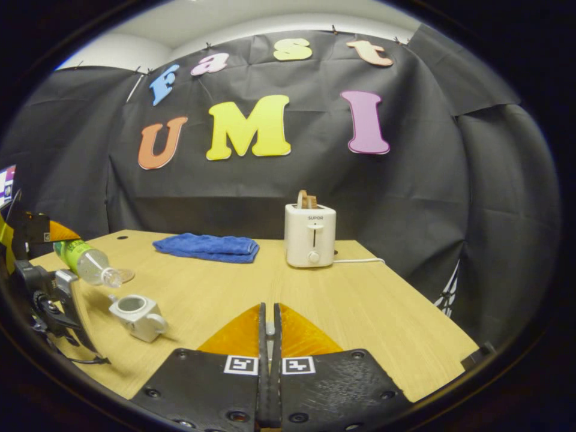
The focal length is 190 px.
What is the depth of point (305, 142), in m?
0.650
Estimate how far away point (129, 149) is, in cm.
80.7
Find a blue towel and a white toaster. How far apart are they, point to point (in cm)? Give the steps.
Blue towel: pixel (230, 249), depth ≈ 56.5 cm
White toaster: pixel (309, 222), depth ≈ 46.0 cm
Gap in the image plane ≈ 24.0 cm
Depth gap = 56.5 − 46.0 = 10.5 cm
Straight-line distance = √(gap in the image plane² + depth gap²) = √(24.0² + 10.5²) = 26.2 cm
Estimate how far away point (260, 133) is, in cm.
69.0
